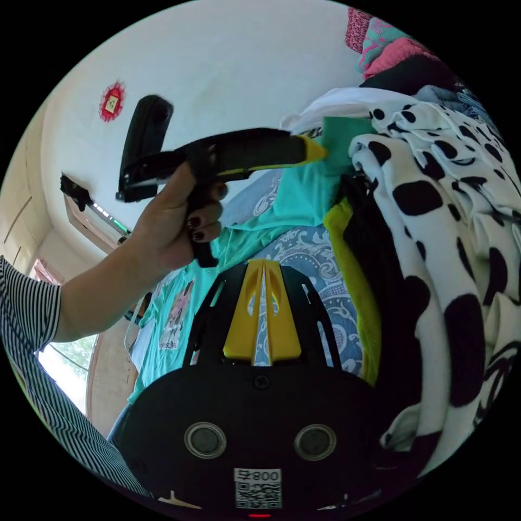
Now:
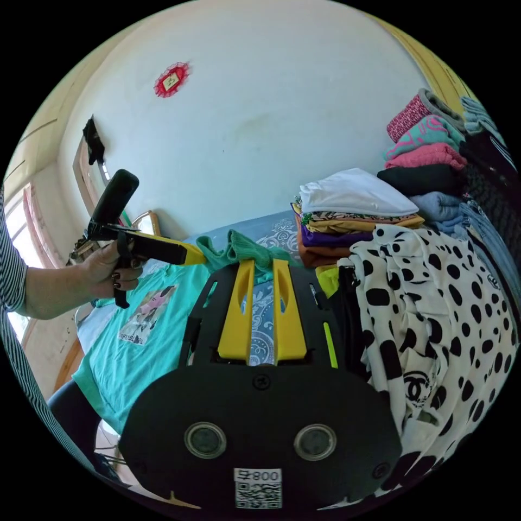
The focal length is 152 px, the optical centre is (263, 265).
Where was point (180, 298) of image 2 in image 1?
[198, 292]
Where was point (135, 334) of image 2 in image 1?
[170, 340]
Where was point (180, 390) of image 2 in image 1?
on the gripper
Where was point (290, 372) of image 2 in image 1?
on the gripper
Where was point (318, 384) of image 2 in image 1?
on the gripper
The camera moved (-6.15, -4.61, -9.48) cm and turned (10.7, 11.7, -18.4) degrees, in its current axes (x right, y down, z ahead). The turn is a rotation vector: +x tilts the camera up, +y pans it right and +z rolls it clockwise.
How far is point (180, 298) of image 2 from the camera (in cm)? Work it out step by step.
Same point in image 1: (198, 292)
Lens distortion: too large to triangulate
Depth by eye ≈ 62.9 cm
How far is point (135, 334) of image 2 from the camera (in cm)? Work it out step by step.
Same point in image 1: (170, 340)
Lens distortion: too large to triangulate
Depth by eye ≈ 53.1 cm
